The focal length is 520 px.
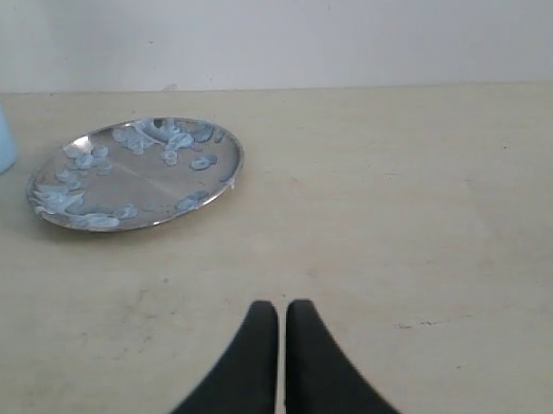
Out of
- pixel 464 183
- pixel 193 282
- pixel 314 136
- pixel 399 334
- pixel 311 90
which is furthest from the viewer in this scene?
pixel 311 90

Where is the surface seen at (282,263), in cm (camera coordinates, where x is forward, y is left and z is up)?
(39.7, -0.4, -4.3)

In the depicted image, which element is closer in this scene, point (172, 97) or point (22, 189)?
point (22, 189)

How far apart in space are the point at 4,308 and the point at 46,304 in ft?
0.10

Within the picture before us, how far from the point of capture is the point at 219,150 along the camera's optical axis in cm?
53.1

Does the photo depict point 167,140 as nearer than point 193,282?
No

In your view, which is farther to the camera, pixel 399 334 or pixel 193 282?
pixel 193 282

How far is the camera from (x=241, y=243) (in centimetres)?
42.0

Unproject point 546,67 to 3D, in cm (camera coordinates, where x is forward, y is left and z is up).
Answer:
(62.1, -32.3, 16.8)

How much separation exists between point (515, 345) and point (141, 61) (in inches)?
21.26

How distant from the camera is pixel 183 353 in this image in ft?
1.10

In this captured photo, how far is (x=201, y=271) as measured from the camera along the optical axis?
1.300 ft

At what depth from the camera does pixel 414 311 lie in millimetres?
347

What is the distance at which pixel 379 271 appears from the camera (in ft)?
1.25

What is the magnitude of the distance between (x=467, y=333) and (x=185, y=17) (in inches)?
18.93

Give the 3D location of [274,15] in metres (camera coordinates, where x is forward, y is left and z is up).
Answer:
(0.612, 0.002, 0.226)

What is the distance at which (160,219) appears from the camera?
437mm

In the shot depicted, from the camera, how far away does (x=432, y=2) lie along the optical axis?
1.923 ft

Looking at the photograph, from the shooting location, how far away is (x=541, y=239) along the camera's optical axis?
0.40m

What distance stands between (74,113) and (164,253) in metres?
0.32

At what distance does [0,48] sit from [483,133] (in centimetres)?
59.0

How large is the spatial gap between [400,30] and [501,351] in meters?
0.41

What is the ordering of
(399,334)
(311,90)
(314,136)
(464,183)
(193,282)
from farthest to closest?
(311,90) → (314,136) → (464,183) → (193,282) → (399,334)
